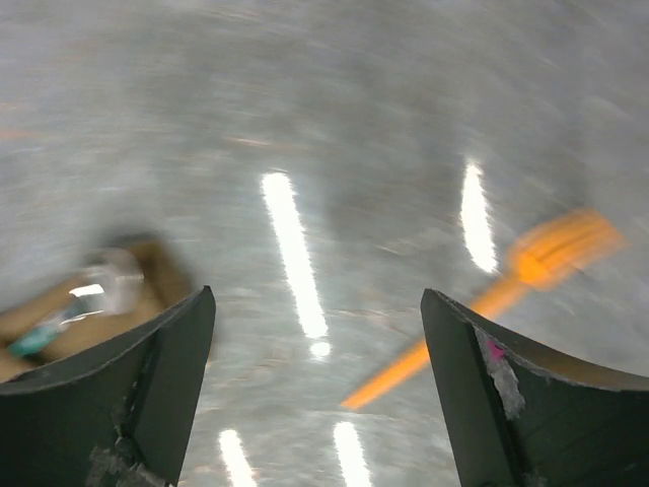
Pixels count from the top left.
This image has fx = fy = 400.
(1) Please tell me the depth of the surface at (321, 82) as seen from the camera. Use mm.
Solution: 206mm
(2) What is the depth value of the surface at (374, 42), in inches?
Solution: 7.7in
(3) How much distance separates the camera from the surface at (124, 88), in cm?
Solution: 22.8cm
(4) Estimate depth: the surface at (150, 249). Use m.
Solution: 0.252m
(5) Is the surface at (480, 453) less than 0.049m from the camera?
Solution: No
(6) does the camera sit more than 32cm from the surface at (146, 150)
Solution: No
